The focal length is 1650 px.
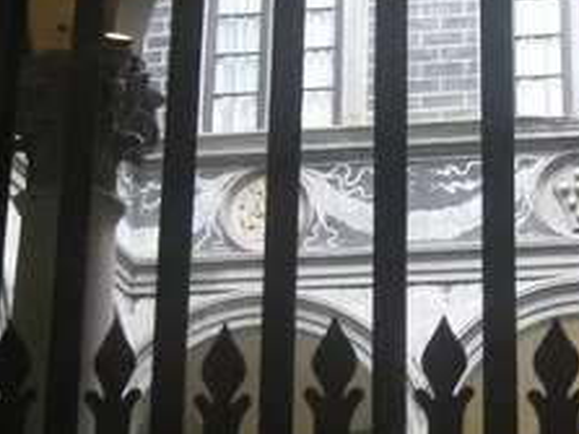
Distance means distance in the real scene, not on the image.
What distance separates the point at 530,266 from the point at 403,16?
11.7 meters

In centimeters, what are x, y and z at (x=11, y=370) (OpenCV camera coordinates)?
(-40, 22, 248)

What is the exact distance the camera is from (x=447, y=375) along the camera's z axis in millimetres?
2311

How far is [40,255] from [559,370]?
5127mm

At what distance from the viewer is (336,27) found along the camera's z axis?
15.1 m

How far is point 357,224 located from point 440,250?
0.82m

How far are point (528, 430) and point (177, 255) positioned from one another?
1237 cm

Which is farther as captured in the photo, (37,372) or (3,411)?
(37,372)

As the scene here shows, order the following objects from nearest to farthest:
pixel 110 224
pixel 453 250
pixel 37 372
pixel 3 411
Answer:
pixel 3 411 < pixel 37 372 < pixel 110 224 < pixel 453 250

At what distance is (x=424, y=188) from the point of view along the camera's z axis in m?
14.7

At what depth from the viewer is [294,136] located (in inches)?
102

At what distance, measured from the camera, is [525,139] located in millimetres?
14187

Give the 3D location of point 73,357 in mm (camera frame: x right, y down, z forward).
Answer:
(-316, 207, 2500)

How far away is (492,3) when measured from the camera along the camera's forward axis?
8.41 ft

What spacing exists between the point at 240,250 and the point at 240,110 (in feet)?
4.35

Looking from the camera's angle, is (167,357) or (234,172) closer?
(167,357)

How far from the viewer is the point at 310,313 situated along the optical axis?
14.0m

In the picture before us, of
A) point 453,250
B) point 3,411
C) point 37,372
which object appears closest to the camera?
point 3,411

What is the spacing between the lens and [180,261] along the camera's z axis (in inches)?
100

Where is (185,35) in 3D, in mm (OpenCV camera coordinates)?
(-164, -290, 2669)

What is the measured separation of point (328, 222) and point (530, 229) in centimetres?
182

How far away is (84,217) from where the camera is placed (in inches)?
103

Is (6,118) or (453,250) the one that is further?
(453,250)
